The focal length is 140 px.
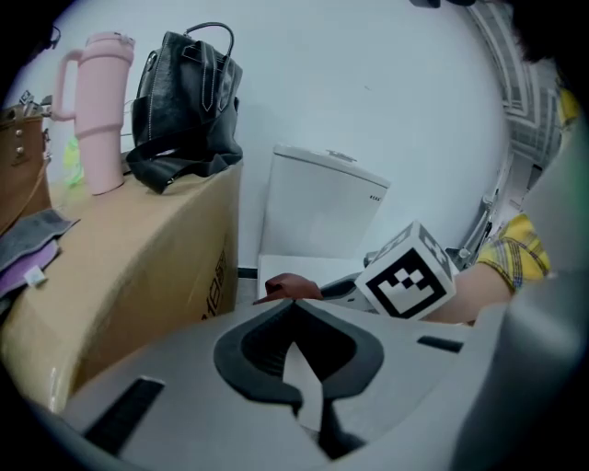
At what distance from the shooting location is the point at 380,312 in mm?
102

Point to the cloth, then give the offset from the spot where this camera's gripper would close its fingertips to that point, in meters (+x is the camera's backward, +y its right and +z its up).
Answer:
(290,288), offset (-0.100, -0.013, -0.032)

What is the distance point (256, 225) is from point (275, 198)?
29.2 cm

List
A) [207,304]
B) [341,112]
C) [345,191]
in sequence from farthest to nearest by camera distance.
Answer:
[341,112] → [345,191] → [207,304]

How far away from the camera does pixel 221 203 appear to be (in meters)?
0.273

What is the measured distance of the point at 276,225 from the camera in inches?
15.09

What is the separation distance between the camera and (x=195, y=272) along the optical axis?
0.564ft

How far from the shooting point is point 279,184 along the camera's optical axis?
319mm

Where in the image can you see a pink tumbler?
[91, 109]

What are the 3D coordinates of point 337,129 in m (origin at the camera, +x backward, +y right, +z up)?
(-0.427, 0.161, 0.386)

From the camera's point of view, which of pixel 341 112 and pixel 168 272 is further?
pixel 341 112

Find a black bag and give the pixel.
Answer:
(184, 102)

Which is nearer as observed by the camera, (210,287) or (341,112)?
(210,287)

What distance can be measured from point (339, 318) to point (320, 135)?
54.9cm

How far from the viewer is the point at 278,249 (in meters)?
0.429

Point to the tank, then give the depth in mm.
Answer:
(322, 212), 376 mm

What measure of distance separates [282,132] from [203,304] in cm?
53.0

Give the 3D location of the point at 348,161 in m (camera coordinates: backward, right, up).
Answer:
(-0.340, 0.150, 0.199)

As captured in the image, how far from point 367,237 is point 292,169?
2.175 ft

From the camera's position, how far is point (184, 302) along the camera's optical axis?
134 mm

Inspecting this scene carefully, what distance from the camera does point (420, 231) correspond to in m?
0.098
